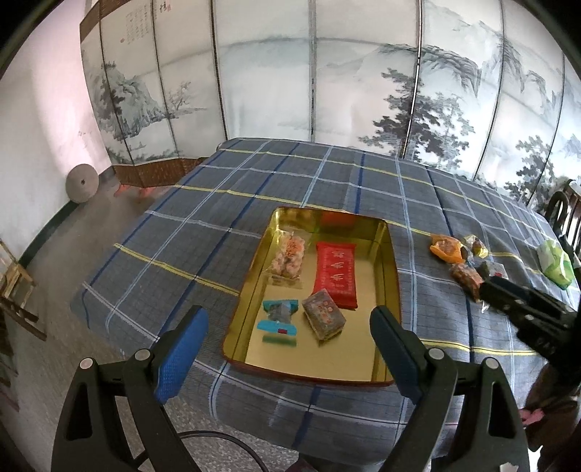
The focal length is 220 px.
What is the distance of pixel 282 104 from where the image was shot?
0.981 meters

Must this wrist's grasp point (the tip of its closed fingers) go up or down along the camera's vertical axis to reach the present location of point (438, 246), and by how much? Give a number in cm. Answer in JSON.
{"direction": "up", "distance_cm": 3.5}

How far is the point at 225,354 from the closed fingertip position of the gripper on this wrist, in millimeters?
109

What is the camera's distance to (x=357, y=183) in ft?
1.572

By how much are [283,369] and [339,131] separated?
1107 millimetres

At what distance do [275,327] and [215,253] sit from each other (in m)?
0.167

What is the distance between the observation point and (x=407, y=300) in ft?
0.893

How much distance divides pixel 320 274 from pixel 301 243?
0.200ft

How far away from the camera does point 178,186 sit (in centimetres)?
49.8

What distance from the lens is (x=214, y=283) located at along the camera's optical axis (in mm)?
302

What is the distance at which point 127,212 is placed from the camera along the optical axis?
154.2 centimetres

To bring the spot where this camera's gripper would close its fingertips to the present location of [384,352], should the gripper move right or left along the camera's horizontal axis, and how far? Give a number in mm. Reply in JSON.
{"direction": "right", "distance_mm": 43}

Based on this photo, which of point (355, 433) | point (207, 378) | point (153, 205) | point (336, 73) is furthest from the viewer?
point (336, 73)

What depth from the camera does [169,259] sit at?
33.2cm

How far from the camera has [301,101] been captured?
0.952 metres

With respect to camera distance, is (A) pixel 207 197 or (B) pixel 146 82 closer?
(A) pixel 207 197

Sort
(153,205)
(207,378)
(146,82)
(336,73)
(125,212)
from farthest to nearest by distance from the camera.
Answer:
1. (125,212)
2. (146,82)
3. (336,73)
4. (153,205)
5. (207,378)

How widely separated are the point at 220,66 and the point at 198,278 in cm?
114.5

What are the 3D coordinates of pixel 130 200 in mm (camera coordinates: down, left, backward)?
(-425, 1468, -1660)

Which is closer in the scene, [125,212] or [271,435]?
[271,435]

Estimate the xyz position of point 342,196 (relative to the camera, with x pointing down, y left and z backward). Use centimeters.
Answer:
(-10.2, -10.8, -44.1)

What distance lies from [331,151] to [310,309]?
1.681ft

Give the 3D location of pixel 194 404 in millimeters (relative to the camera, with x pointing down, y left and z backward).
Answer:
(176, 107, -188)

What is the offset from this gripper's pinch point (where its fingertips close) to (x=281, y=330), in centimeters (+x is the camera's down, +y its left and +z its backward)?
(5.6, 0.9, -10.0)

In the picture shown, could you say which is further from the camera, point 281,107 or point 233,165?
point 281,107

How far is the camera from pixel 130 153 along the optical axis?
4.544 ft
